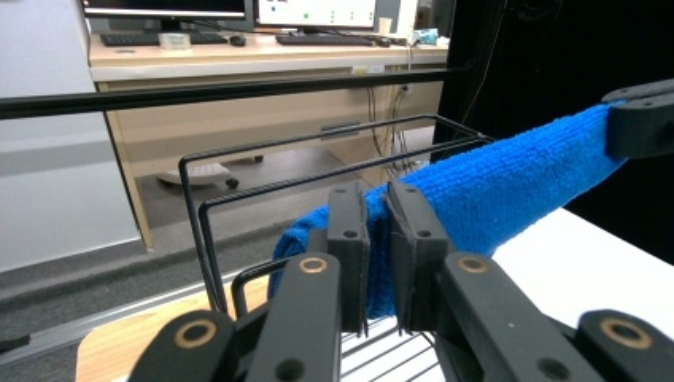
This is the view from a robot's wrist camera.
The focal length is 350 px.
camera-nearest of the cloth at (485, 191) and the surface at (228, 94) = cloth at (485, 191)
camera-nearest of the surface at (45, 179) and the surface at (566, 45) = surface at (45, 179)
camera-nearest of the surface at (348, 150) and the surface at (191, 249) = surface at (191, 249)
camera-nearest of the surface at (601, 169) and the surface at (301, 83) = surface at (601, 169)
distance the surface at (45, 179) to the cloth at (485, 191) (inches) = 53.9
direct distance the surface at (348, 150)–the surface at (191, 249) (inches) = 40.4
